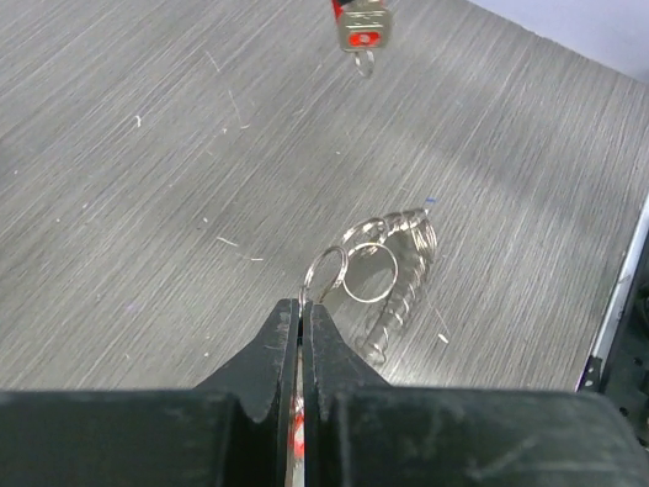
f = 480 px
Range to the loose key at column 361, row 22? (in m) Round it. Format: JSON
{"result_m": 0.22}

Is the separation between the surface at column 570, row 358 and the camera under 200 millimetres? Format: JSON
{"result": false}

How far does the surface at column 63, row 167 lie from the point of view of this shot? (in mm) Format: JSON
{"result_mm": 371}

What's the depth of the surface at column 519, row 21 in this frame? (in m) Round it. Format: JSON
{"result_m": 0.56}

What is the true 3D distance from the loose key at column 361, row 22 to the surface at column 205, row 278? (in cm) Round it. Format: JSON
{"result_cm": 20}

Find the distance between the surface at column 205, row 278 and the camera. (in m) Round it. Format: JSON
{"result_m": 0.34}

